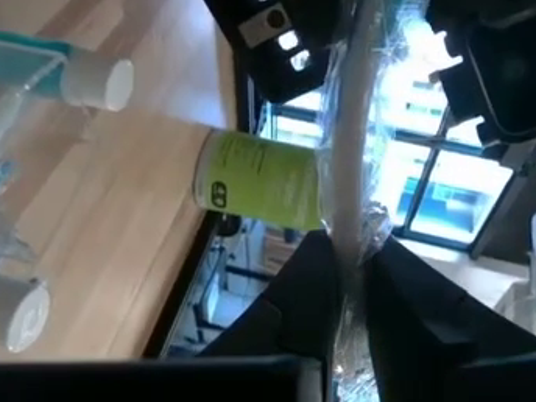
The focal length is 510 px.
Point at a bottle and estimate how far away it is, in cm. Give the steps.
Position in the image: (88, 78)
Edge pixels: (23, 85), (37, 38)
Size in the image = √((37 − 23)² + (85 − 38)²) = 49 px
True size ≈ 1.9 cm
Distance from the camera = focal length × true size ÷ size in the image = 510 × 1.9 ÷ 49 = 19.8 cm
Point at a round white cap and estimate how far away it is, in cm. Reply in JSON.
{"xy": [2, 309], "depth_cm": 16.1}
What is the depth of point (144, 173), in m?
0.464
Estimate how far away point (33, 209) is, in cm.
30.9
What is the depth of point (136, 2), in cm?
38.0
